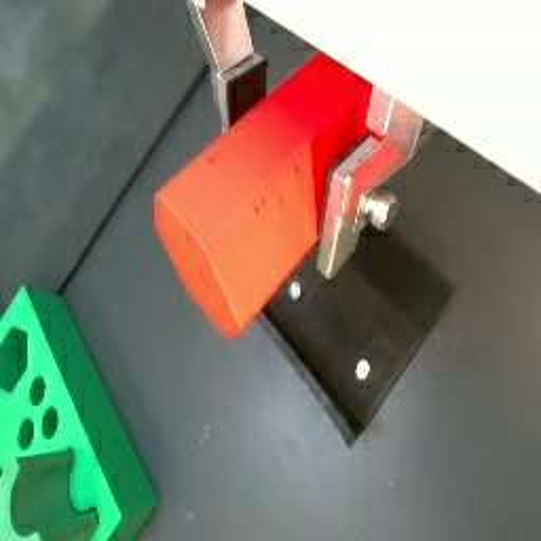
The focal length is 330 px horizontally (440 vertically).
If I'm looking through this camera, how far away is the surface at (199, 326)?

Close to 13.1 inches.

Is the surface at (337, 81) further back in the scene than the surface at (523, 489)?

nope

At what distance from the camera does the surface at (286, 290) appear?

About 11.8 inches from the camera.

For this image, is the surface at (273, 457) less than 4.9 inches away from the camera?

nope

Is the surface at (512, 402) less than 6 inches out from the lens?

nope

